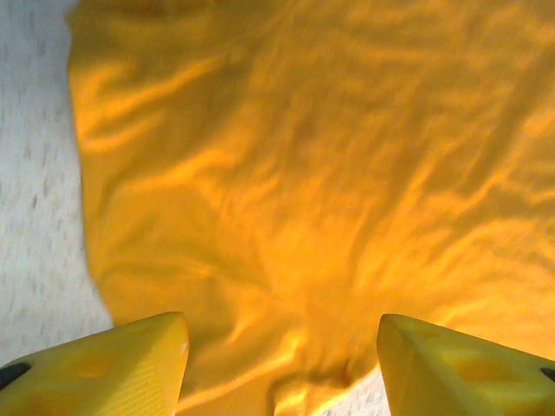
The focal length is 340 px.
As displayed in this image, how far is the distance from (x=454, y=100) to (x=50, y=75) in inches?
9.48

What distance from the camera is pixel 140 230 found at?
0.662 ft

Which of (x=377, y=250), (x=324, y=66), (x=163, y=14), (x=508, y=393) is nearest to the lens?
(x=508, y=393)

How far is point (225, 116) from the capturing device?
19.3 centimetres

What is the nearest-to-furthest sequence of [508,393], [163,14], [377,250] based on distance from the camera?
[508,393] → [163,14] → [377,250]

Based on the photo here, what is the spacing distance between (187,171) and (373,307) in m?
0.158

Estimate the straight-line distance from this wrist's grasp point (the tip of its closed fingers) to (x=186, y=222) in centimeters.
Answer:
12.8

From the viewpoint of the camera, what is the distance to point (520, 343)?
27.4 cm

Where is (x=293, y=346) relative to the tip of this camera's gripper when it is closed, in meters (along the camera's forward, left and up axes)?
(0.140, -0.010, -0.062)

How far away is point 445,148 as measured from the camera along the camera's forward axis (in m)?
0.226

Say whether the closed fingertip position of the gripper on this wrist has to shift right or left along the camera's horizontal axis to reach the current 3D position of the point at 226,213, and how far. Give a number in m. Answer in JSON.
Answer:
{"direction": "left", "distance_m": 0.032}

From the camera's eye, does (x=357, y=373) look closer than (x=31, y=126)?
No

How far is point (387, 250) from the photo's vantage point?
0.765 feet

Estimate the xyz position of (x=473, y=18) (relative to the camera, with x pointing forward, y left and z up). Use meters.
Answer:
(0.211, -0.123, 0.119)

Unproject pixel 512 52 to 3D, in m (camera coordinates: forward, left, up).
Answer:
(0.219, -0.154, 0.102)

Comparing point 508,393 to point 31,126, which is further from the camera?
point 31,126

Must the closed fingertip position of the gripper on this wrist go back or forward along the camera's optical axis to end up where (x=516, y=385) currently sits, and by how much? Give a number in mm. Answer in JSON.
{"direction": "back", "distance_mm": 36}

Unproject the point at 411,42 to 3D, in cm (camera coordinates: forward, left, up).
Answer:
(20.7, -8.3, 10.2)

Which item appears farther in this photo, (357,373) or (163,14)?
(357,373)

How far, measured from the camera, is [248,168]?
0.660 ft

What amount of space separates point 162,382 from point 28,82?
180mm

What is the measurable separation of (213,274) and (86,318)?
0.272 ft

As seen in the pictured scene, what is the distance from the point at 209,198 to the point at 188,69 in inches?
2.89

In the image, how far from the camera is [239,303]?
0.218 metres

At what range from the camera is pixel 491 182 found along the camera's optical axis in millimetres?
238

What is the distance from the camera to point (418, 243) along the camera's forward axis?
23.7 centimetres
